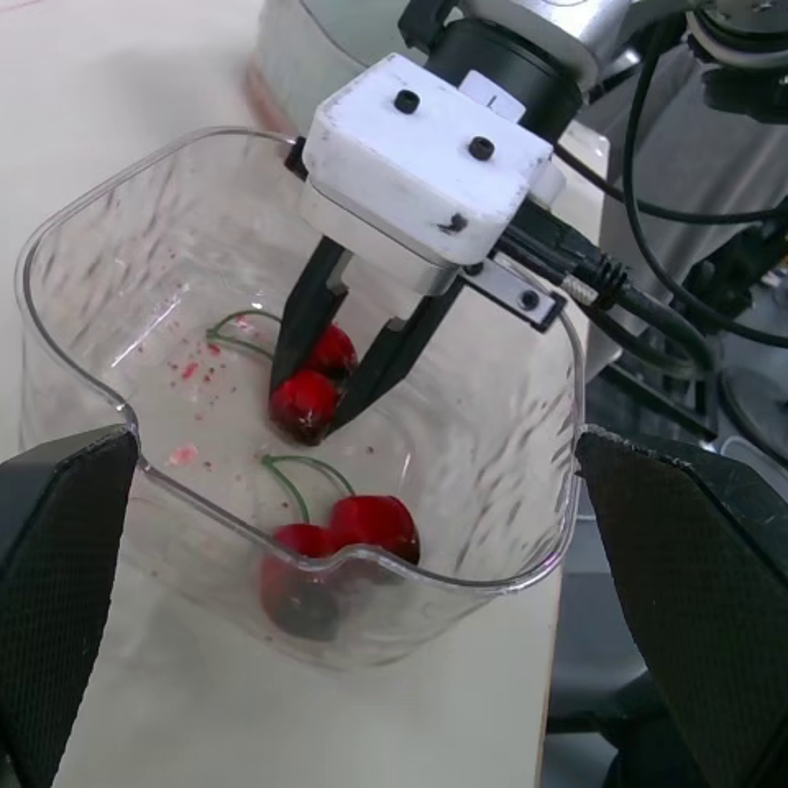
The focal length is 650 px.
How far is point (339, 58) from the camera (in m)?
0.313
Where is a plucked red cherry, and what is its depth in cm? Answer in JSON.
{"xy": [304, 401], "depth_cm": 23.4}
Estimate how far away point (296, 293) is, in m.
0.230
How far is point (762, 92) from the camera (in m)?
0.263
